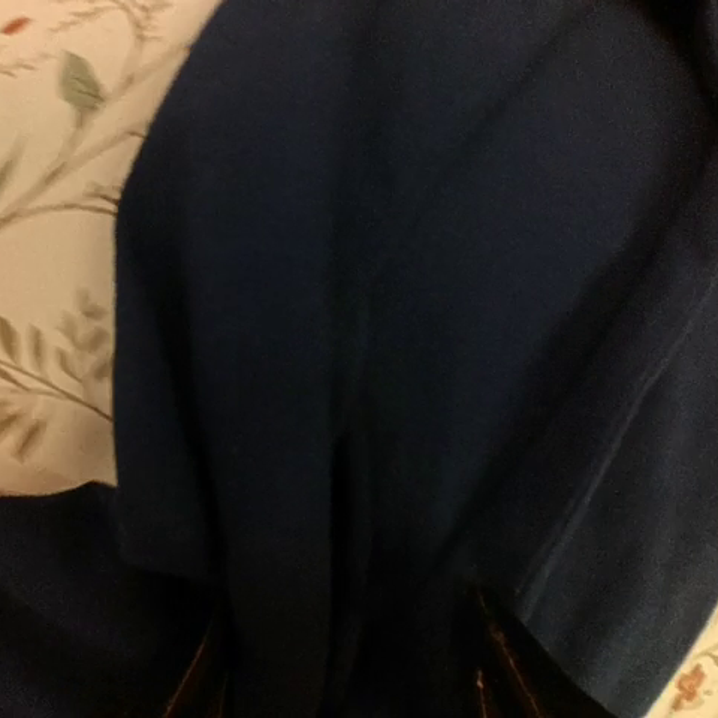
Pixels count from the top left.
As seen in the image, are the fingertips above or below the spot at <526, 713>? Above.
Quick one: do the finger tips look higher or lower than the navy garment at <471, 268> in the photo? Lower.
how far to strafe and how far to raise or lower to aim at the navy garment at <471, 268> Right by 26 mm, then up by 56 mm.
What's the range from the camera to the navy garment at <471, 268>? 112 mm.
